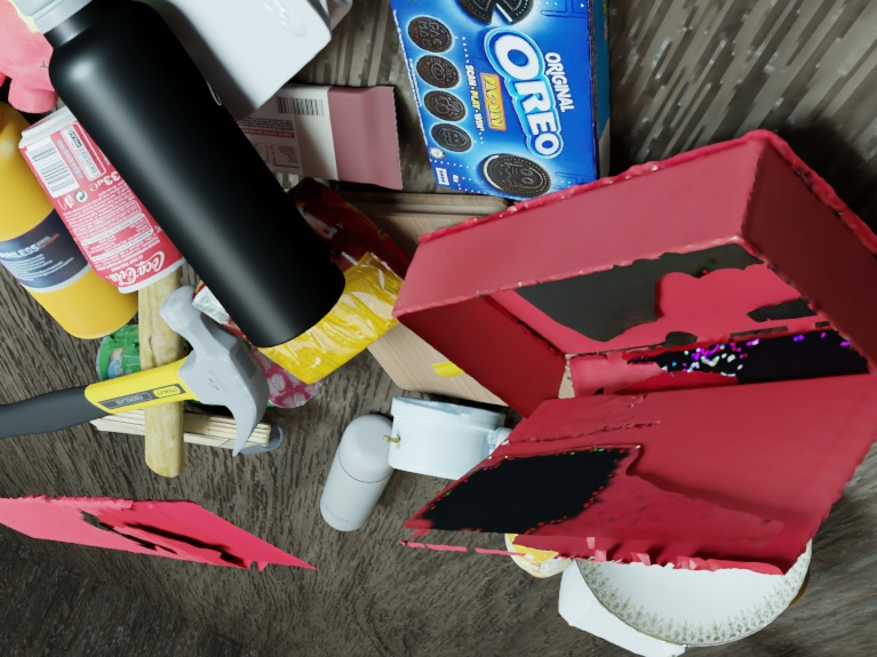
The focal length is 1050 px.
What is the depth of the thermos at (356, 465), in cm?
95.9
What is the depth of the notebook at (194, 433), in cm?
95.6
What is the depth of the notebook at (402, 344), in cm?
65.4
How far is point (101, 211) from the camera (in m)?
0.56
